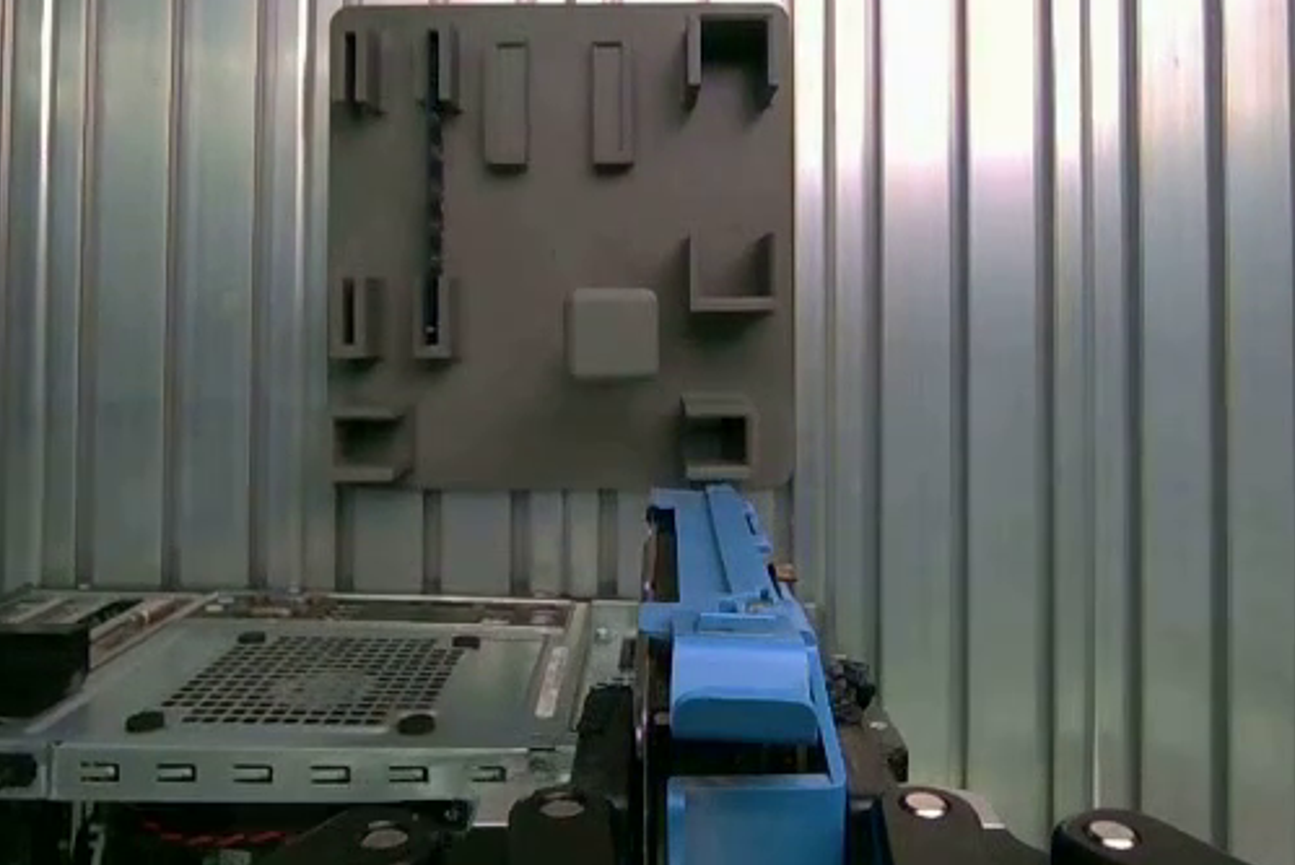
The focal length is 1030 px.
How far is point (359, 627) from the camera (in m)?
0.402
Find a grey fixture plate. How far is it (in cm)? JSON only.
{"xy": [598, 336], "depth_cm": 32.1}
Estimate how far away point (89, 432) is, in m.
0.460
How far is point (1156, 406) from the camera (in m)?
0.466
